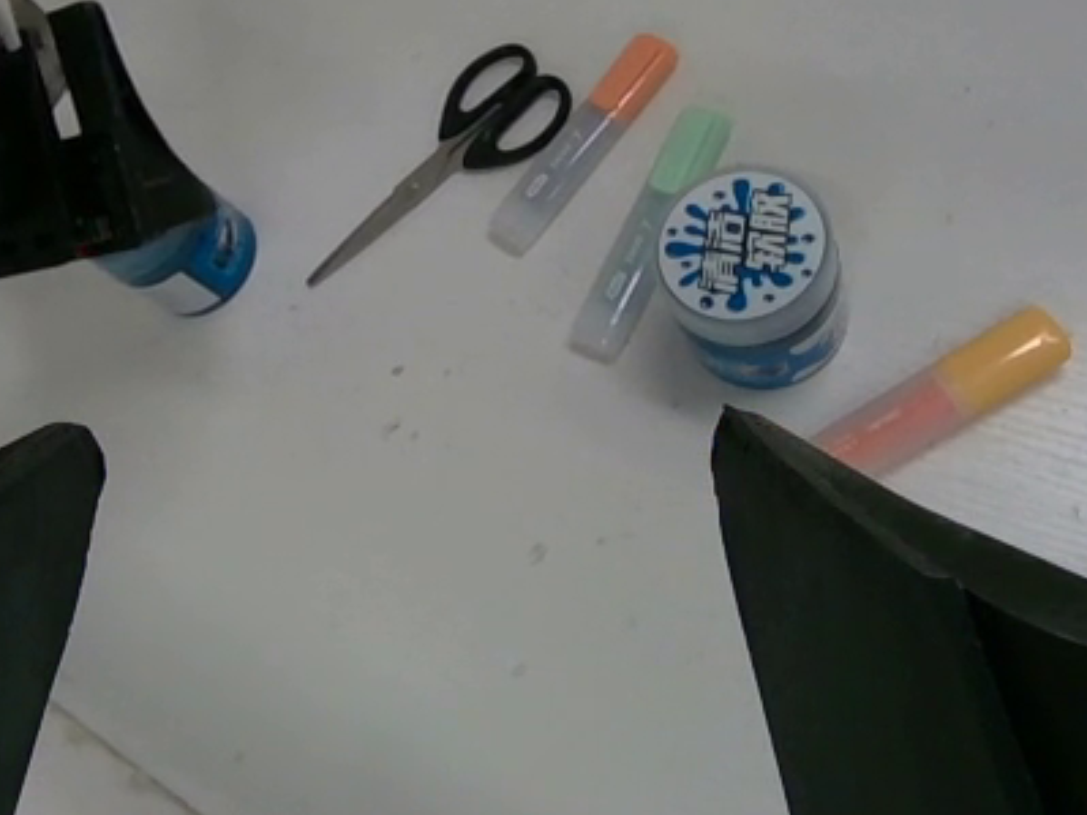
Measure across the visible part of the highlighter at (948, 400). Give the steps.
True span: about 2.4 cm
Edges: (929, 367), (964, 426)
Span in pixels = sqrt((964 - 929)^2 + (426 - 367)^2) = 69 px
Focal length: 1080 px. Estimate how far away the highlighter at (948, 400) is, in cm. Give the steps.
Depth = focal length * true span / span in pixels = 1080 * 2.4 / 69 = 37.6 cm
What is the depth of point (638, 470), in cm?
43.4
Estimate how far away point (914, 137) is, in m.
0.442
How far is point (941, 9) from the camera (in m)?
0.459
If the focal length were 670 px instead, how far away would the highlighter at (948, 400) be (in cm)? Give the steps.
Depth = focal length * true span / span in pixels = 670 * 2.4 / 69 = 23.3 cm
